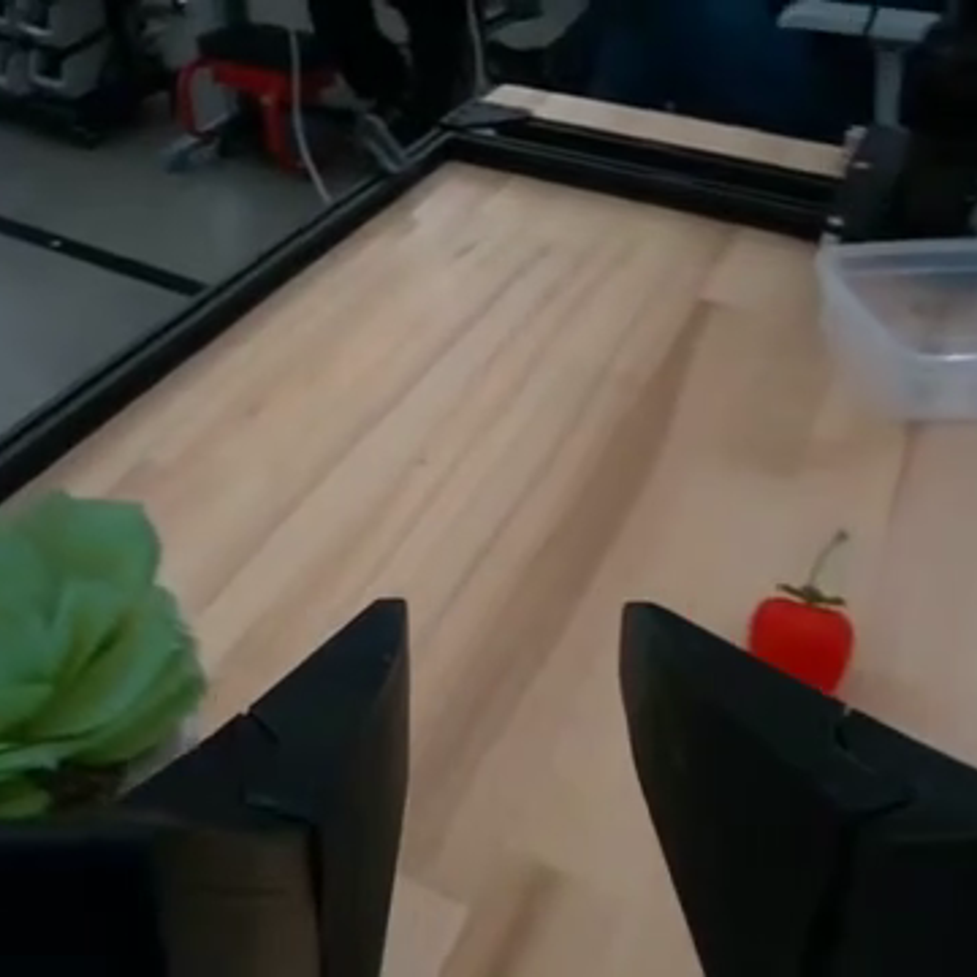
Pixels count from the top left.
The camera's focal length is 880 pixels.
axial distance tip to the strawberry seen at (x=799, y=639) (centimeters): 20.5
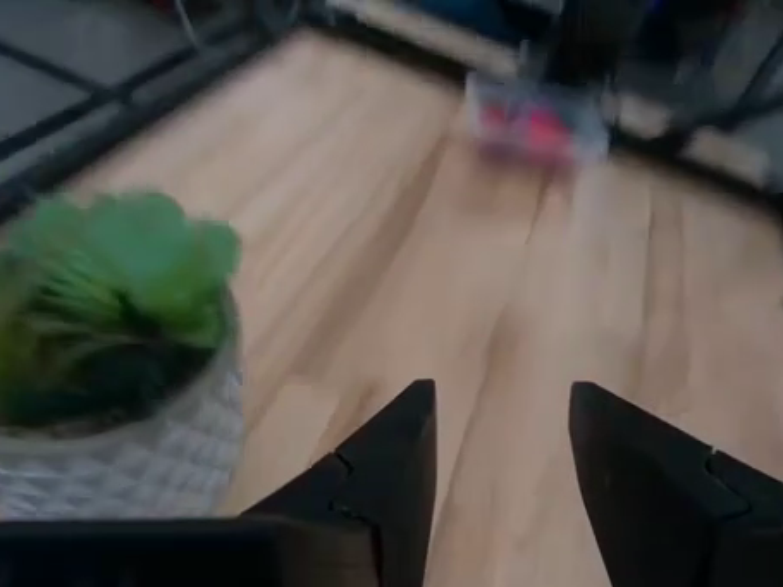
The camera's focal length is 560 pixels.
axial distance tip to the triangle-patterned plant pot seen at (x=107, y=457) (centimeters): 9.6
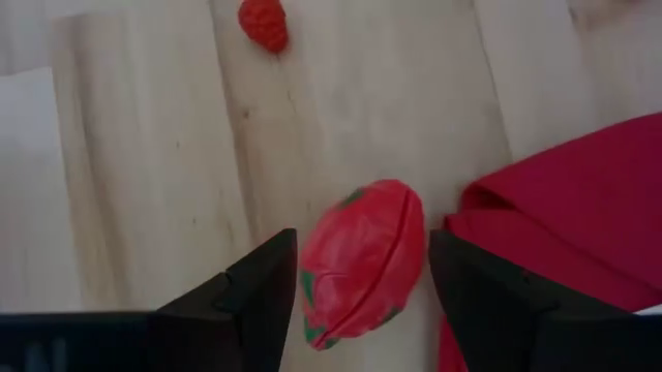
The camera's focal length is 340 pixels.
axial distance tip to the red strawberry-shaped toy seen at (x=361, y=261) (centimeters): 0.6
